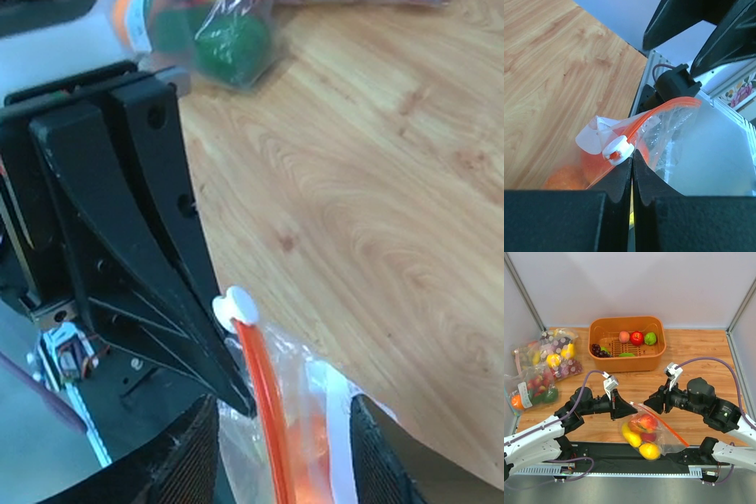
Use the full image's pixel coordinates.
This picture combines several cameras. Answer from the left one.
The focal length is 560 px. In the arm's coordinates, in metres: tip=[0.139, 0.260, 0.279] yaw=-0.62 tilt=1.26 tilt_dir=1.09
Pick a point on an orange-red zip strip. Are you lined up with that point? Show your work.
Orange-red zip strip: pixel (267, 406)
Going straight down, the gripper lands at: (444, 493)
Gap right in the image ≈ -0.023 m
Gap up in the image ≈ 0.011 m
Image right, in the arm's axes = (cos(yaw), sin(yaw)) = (cos(-0.62), sin(-0.62)) = (0.814, -0.581)
Image up, in the arm's axes = (-sin(yaw), cos(yaw)) = (0.581, 0.814)
Move = gap right × image right + gap up × image up = -0.023 × (0.814, -0.581) + 0.011 × (0.581, 0.814) = (-0.012, 0.022) m
Goal = tip + move = (0.139, 0.260) + (-0.012, 0.022) = (0.127, 0.282) m
Length of the move = √((-0.012)² + 0.022²) = 0.025 m
Lined up (within 0.02 m)? 0.025 ≥ 0.02, so no
